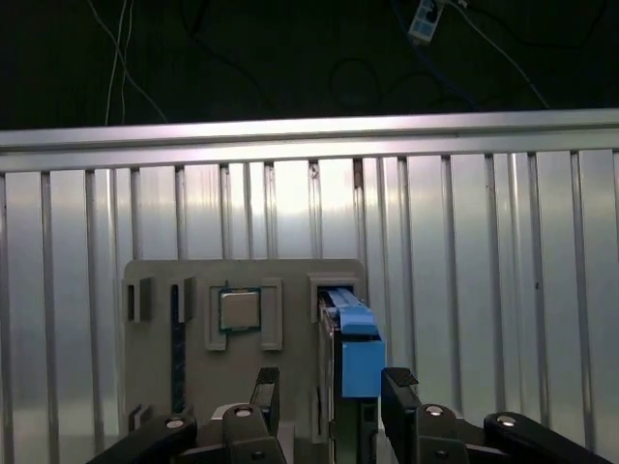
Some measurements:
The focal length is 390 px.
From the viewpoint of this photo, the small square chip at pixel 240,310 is 32.3cm away.
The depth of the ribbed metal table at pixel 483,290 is 34.8cm.
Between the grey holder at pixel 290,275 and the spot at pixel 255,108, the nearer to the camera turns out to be the grey holder at pixel 290,275.
